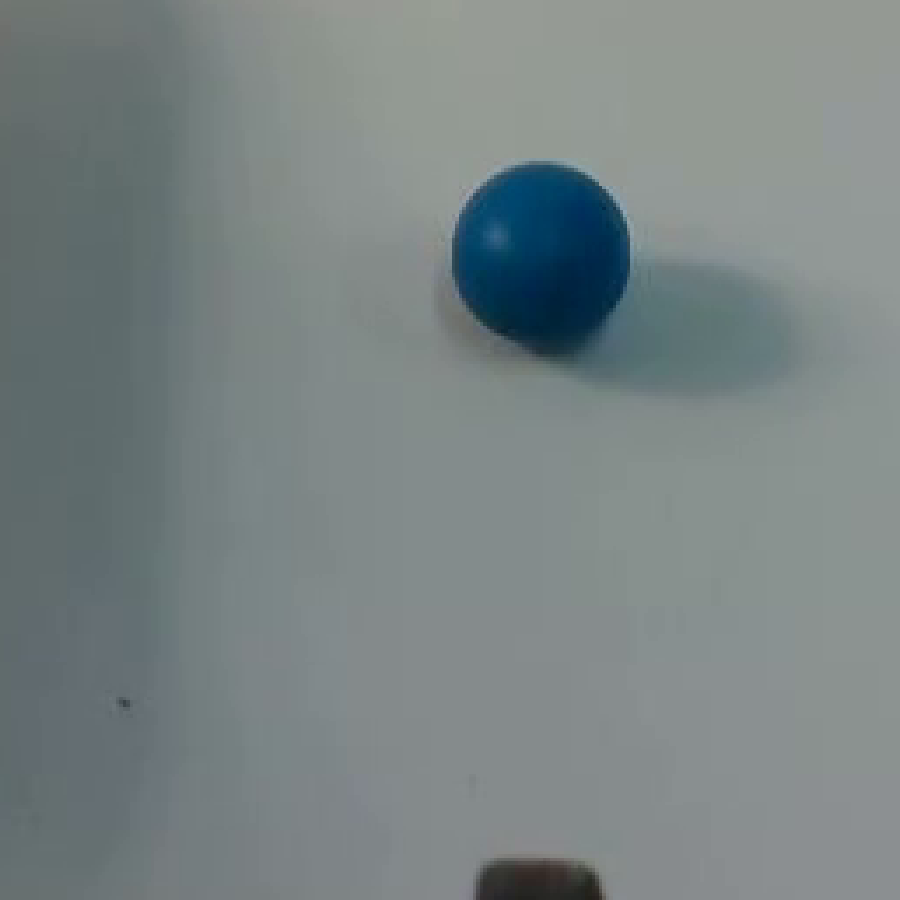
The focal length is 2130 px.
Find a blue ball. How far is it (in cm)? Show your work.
Location: (537, 253)
Endpoints: (461, 214), (621, 294)
Apparent size = √((621 - 461)² + (294 - 214)²) = 179 px
Physical size ≈ 4.3 cm
Depth = focal length · physical size / apparent size = 2130 · 4.3 / 179 = 51.2 cm
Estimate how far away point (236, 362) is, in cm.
51.7
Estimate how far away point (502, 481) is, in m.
0.499
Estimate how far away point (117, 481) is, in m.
0.493
